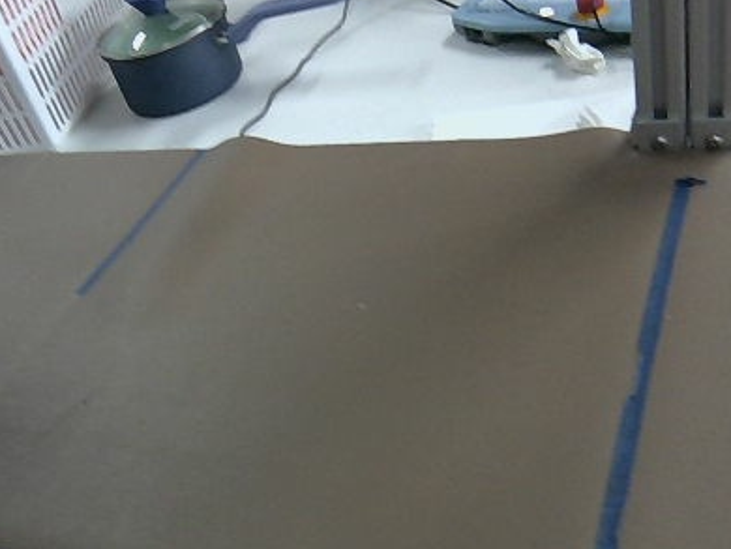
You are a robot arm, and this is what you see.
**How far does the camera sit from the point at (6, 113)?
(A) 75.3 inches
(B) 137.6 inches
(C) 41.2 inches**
C

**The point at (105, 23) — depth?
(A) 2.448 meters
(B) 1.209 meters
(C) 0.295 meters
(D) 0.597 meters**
B

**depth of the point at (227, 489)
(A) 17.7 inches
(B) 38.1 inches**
A

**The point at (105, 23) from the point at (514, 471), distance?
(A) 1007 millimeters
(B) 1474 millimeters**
A

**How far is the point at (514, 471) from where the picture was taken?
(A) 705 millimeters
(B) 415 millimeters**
B

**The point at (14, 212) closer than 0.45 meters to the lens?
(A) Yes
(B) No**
B

